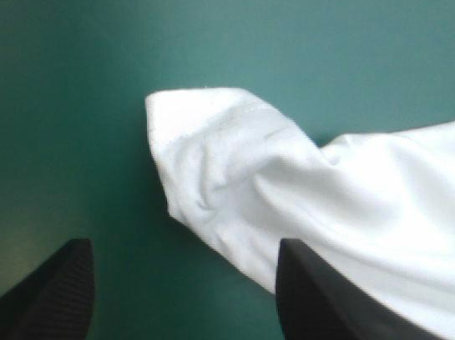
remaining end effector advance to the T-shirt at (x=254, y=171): 62 mm
